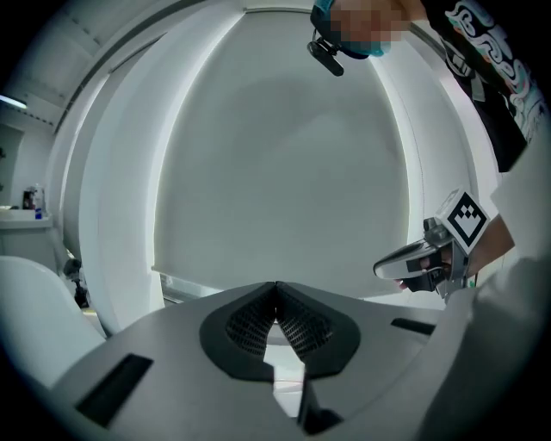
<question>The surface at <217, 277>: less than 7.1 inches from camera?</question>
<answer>No.</answer>
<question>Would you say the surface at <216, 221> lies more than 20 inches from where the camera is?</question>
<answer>No.</answer>
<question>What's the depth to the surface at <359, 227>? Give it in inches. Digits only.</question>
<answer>12.8</answer>
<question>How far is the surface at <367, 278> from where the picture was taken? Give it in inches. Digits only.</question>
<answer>12.8</answer>
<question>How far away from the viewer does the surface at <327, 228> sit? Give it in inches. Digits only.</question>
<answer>12.8</answer>
